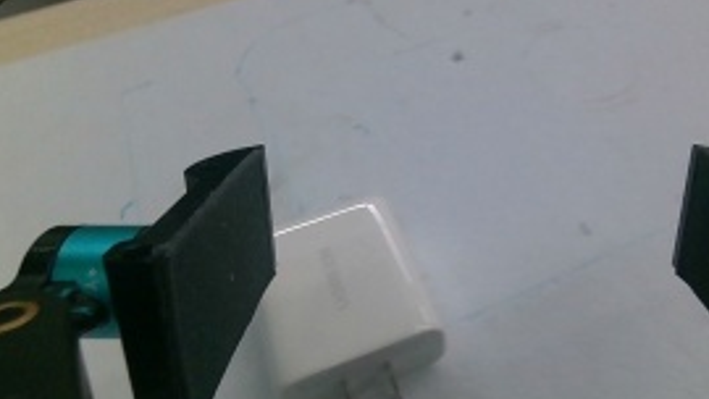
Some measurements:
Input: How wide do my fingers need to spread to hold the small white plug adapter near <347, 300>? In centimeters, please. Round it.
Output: 4
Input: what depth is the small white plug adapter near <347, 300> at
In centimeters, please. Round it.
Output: 16
